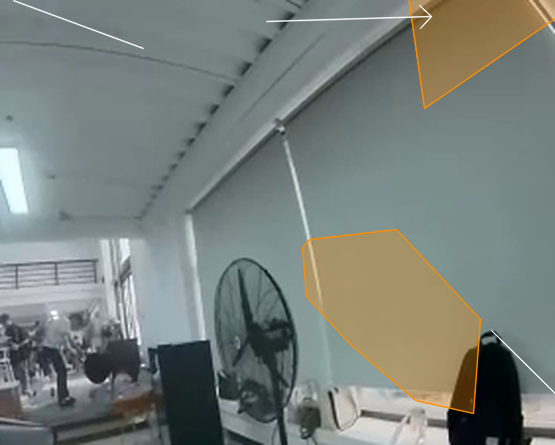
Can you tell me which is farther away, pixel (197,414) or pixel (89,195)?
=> pixel (89,195)
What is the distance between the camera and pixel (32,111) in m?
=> 1.81 meters
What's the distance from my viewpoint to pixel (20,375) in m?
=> 2.96 meters
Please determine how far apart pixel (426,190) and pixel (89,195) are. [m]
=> 3.42 meters
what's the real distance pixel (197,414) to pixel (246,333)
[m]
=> 0.93 meters
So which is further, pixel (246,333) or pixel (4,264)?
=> pixel (4,264)
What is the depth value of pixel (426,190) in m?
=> 1.52 meters
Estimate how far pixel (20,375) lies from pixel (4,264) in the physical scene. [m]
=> 1.86 meters
